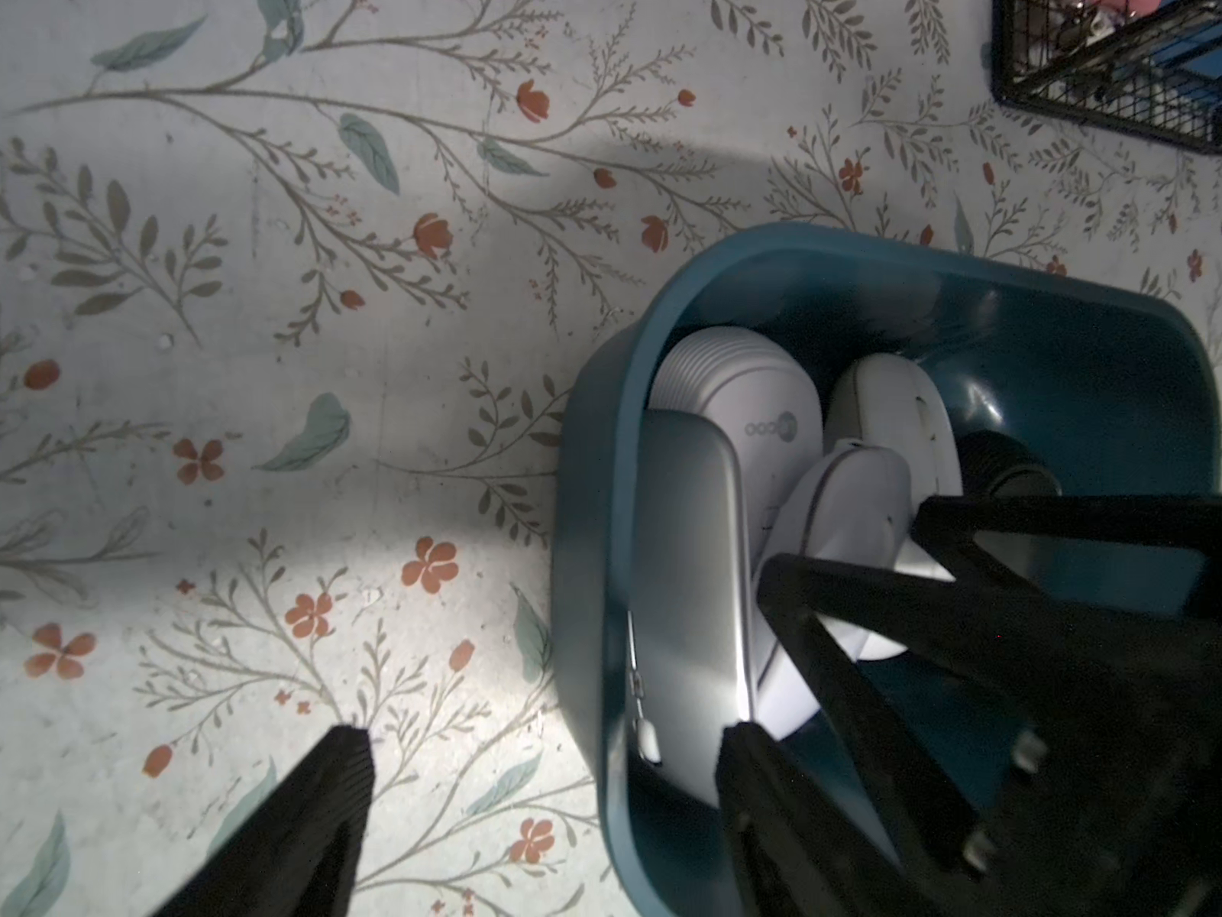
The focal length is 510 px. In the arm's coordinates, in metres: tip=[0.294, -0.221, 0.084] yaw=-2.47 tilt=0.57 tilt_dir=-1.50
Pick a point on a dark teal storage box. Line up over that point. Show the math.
Dark teal storage box: pixel (1071, 364)
Spot straight below the gripper: (460, 627)
Offset right in the picture: about 0.232 m
Offset up in the picture: about 0.084 m
Picture right, in the arm's axes = (cos(yaw), sin(yaw)) = (cos(-2.47), sin(-2.47)) = (-0.783, -0.622)
Picture up, in the arm's axes = (-sin(yaw), cos(yaw)) = (0.622, -0.783)
Move = offset right * picture right + offset up * picture up = 0.232 * (-0.783, -0.622) + 0.084 * (0.622, -0.783) = (-0.129, -0.210) m
Goal = tip + move = (0.294, -0.221) + (-0.129, -0.210) = (0.165, -0.431) m
Distance to move = sqrt((-0.129)^2 + (-0.210)^2) = 0.246 m
Lined up before the move (within 0.02 m)? 0.246 >= 0.02, so no
